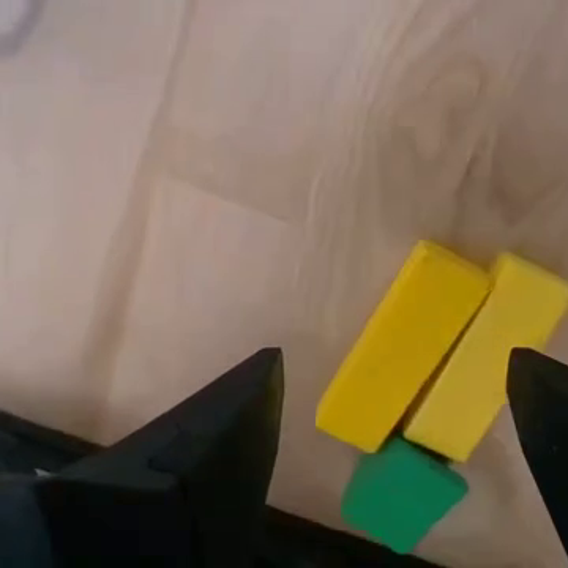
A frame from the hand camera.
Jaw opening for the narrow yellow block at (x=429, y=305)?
26 mm
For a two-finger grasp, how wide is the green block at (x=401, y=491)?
33 mm
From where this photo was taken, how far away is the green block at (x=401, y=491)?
176 mm
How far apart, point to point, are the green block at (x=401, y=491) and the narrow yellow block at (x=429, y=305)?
68 mm
